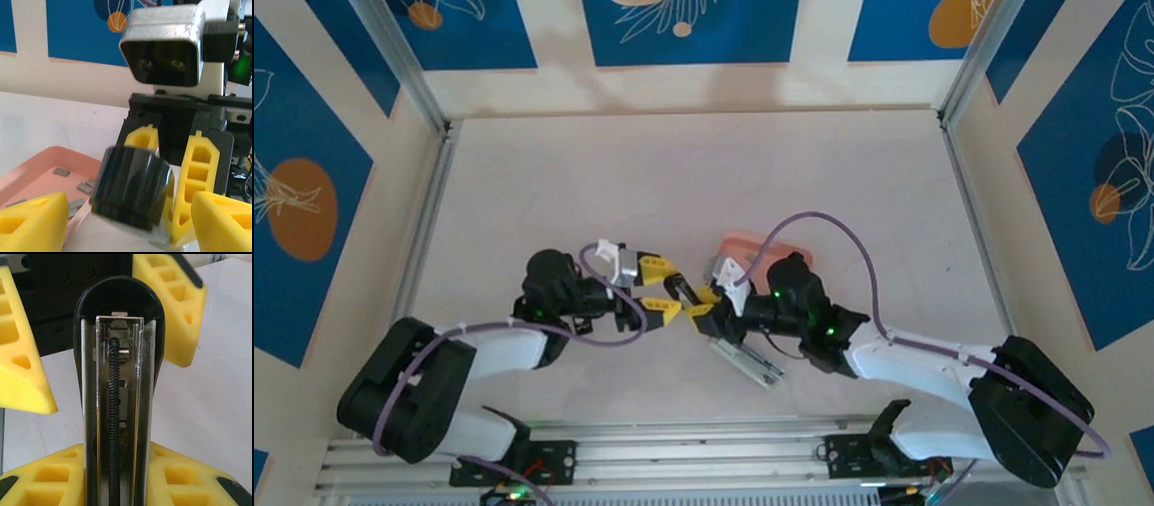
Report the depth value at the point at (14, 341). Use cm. 7.5 cm
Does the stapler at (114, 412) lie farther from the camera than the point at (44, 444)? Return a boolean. false
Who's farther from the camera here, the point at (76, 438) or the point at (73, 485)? the point at (76, 438)
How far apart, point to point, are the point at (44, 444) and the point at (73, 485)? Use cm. 23.7 cm
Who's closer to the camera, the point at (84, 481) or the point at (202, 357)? the point at (84, 481)
